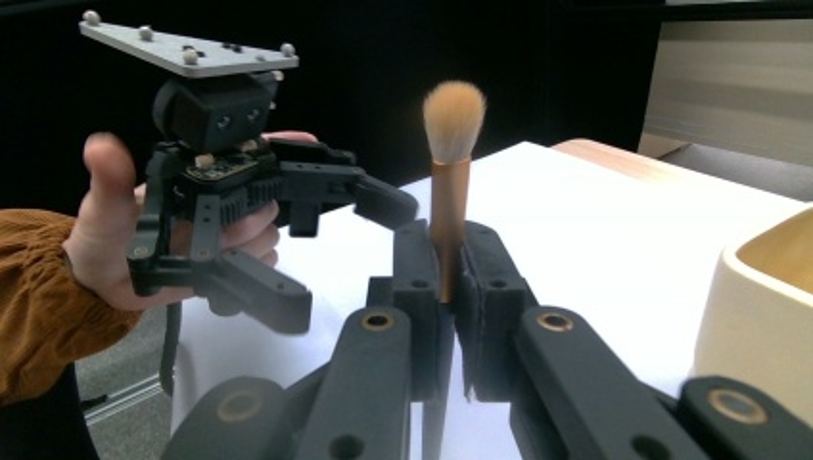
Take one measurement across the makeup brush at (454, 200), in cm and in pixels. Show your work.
Physical span ~ 4.5 cm
Edge pixels: (454, 81), (454, 288)
Apparent span = 288 - 81 = 207 px
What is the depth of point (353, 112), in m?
1.106
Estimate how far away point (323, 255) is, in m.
0.444
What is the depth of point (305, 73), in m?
1.023
